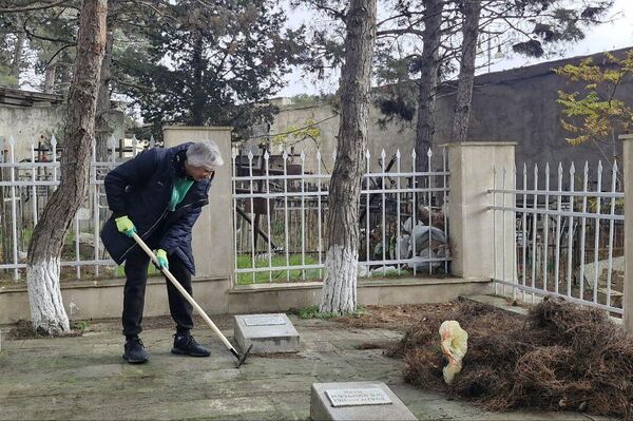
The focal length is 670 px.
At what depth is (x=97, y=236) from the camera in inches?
286

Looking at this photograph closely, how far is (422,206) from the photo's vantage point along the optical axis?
8680 millimetres

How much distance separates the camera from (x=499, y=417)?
13.2ft

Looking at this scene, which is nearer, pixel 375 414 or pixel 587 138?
pixel 375 414

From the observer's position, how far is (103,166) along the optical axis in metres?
7.00

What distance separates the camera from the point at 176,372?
196 inches

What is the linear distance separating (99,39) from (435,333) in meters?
3.96

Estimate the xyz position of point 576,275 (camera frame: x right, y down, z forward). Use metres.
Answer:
(3.94, 0.99, 10.20)

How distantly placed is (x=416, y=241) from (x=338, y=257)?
1610 millimetres

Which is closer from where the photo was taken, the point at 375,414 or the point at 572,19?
the point at 375,414

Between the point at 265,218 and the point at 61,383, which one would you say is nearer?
the point at 61,383

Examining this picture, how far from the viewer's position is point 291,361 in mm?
5355

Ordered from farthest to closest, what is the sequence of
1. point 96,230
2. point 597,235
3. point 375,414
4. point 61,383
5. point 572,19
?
point 572,19
point 96,230
point 597,235
point 61,383
point 375,414

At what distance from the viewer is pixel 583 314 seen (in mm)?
4477

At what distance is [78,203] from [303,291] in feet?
8.60

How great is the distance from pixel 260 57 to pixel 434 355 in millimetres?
14140

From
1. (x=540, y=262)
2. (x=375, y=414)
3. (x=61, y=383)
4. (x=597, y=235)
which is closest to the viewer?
(x=375, y=414)

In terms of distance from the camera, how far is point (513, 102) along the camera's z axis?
60.3 feet

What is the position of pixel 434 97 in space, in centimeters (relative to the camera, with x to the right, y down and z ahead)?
(276, -265, 1580)

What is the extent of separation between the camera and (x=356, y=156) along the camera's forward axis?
6.98 m

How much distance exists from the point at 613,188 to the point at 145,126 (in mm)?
16862

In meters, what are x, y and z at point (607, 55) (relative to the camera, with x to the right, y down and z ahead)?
(6.31, -3.37, 14.62)

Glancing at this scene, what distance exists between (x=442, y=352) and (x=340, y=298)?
2.49 meters
